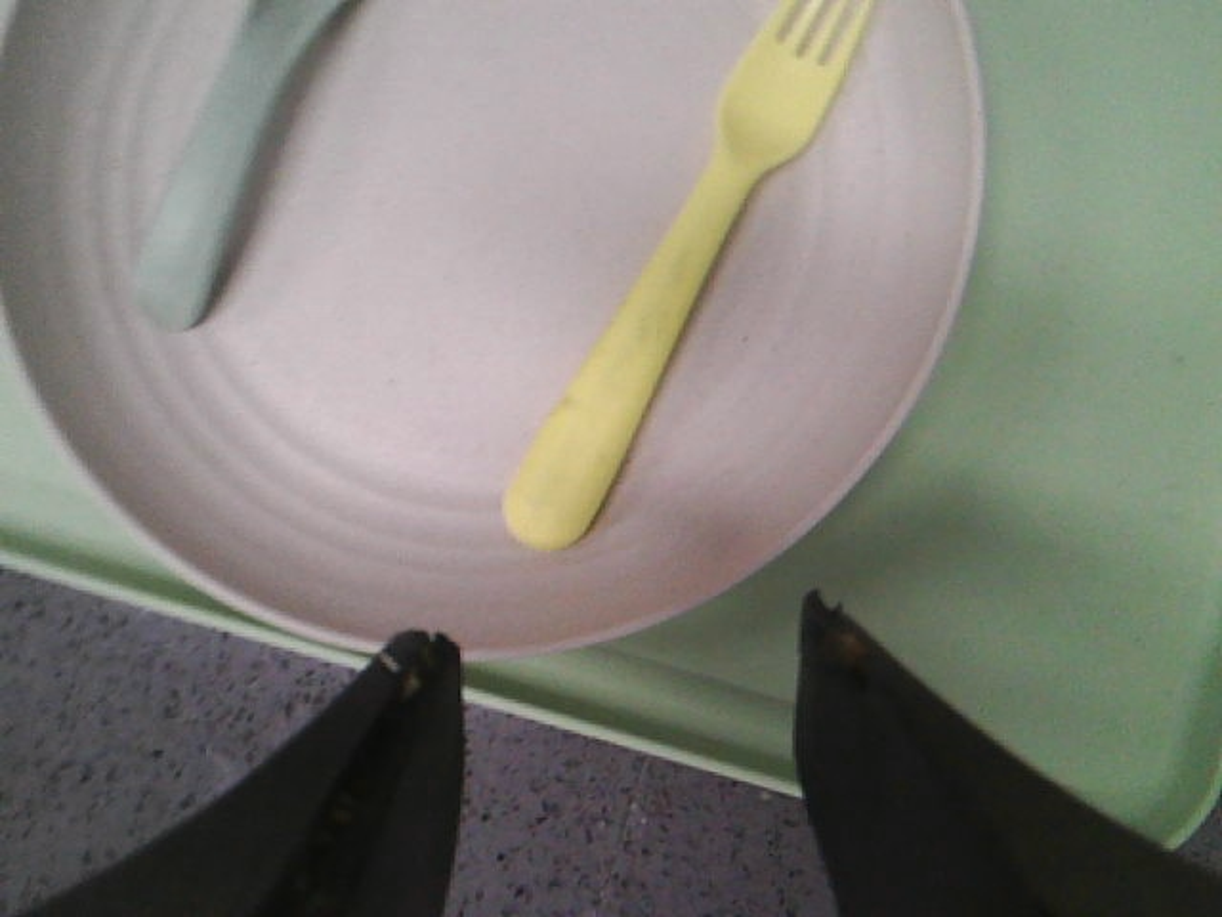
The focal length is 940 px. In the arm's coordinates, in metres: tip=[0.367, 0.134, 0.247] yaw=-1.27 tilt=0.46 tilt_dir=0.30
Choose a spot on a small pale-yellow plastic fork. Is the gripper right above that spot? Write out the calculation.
Small pale-yellow plastic fork: at (778, 94)
Going straight down, the gripper lands at: (626, 623)
Error right in the image ≈ 0.042 m
Error up in the image ≈ 0.131 m
Image right, in the arm's axes = (cos(yaw), sin(yaw)) = (cos(-1.27), sin(-1.27)) = (0.296, -0.955)
Image up, in the arm's axes = (-sin(yaw), cos(yaw)) = (0.955, 0.296)
Move = error right × image right + error up × image up = 0.042 × (0.296, -0.955) + 0.131 × (0.955, 0.296) = (0.138, -0.001) m
New position = tip + move = (0.367, 0.134) + (0.138, -0.001) = (0.505, 0.133) m
Distance to move = √(0.138² + (-0.001)²) = 0.138 m
Lined up (within 0.02 m)? 0.138 ≥ 0.02, so no
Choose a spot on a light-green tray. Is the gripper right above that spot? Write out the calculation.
Light-green tray: at (1028, 543)
Going straight down, the gripper lands at: (626, 623)
Error right in the image ≈ 0.102 m
Error up in the image ≈ 0.016 m
Image right, in the arm's axes = (cos(yaw), sin(yaw)) = (cos(-1.27), sin(-1.27)) = (0.296, -0.955)
Image up, in the arm's axes = (-sin(yaw), cos(yaw)) = (0.955, 0.296)
Move = error right × image right + error up × image up = 0.102 × (0.296, -0.955) + 0.016 × (0.955, 0.296) = (0.045, -0.093) m
New position = tip + move = (0.367, 0.134) + (0.045, -0.093) = (0.412, 0.041) m
Distance to move = √(0.045² + (-0.093)²) = 0.103 m
Lined up (within 0.02 m)? 0.103 ≥ 0.02, so no
